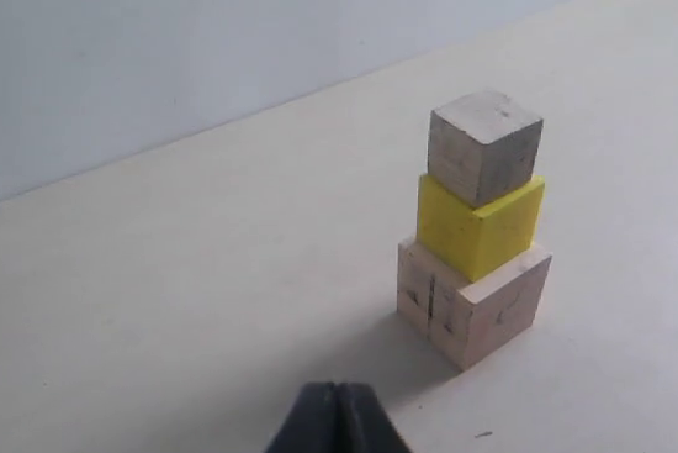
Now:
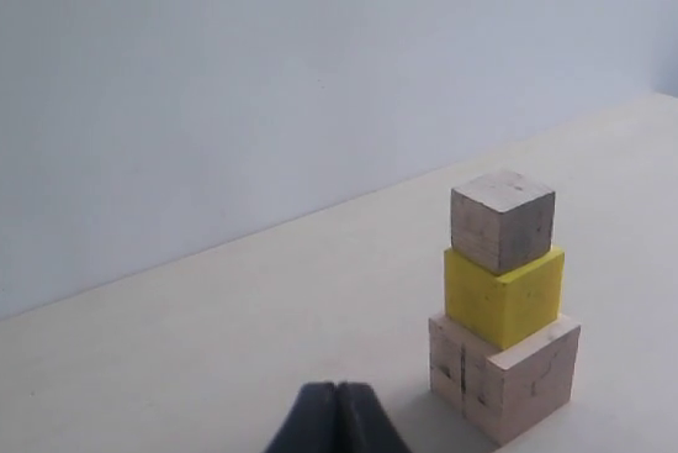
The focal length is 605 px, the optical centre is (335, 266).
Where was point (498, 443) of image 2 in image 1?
[460, 368]
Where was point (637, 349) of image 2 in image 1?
[602, 271]
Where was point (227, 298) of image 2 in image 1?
[183, 205]
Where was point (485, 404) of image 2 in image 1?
[450, 332]
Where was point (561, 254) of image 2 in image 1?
[541, 185]
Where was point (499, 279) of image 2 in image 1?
[476, 213]
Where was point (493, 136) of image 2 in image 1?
[471, 23]
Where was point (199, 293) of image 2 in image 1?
[152, 198]
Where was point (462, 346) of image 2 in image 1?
[432, 275]
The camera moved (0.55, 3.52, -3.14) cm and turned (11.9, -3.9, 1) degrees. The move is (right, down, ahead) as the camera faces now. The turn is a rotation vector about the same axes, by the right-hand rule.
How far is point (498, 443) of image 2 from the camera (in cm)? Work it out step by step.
Same point in image 1: (460, 368)
Lens distortion: small
With the camera's turn undone = (460, 368) rotated by (-11.9, 3.9, -1) degrees = (516, 504)
Shift in y = 504 - 443 = 61 px
Pixels from centre = 504 - 266 = 238 px
Depth = (focal length * move down - pixels from centre * move ahead) / shift = (605 * 3.52 - 238 * (-3.14)) / 61 = (2129.6 - (-747.32)) / 61 = 2876.92 / 61 = 47.2 cm
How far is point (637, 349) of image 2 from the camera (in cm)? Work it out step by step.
Same point in image 1: (602, 271)
Lens distortion: small
With the camera's turn undone = (602, 271) rotated by (-11.9, 3.9, -1) degrees = (661, 396)
Shift in y = 396 - 349 = 47 px
Pixels from centre = 396 - 266 = 130 px
Depth = (focal length * move down - pixels from centre * move ahead) / shift = (605 * 3.52 - 130 * (-3.14)) / 47 = (2129.6 - (-408.2)) / 47 = 2537.8 / 47 = 54.0 cm
